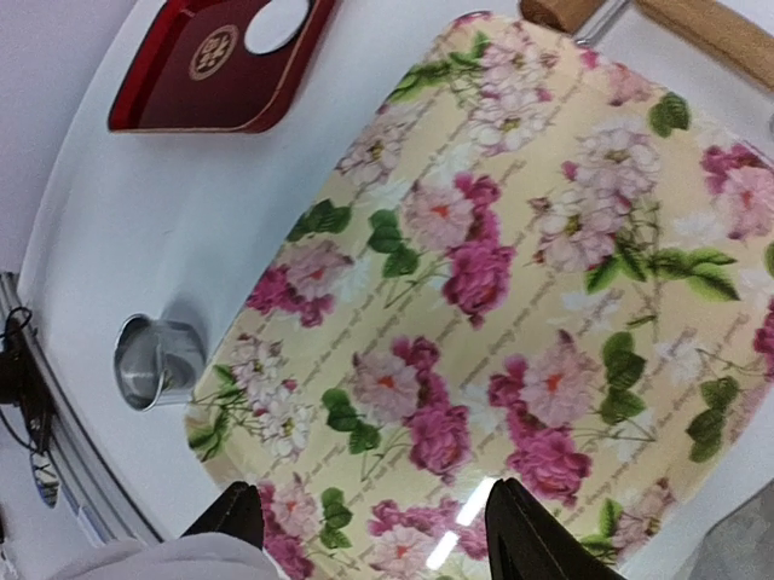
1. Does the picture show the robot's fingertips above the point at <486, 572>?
yes
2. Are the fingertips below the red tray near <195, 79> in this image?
yes
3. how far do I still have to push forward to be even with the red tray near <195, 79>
28 cm
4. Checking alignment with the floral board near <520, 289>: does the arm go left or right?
right
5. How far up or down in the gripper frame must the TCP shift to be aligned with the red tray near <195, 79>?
up by 12 cm
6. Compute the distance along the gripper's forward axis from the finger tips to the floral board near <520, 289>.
9 cm
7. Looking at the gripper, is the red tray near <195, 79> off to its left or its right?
left
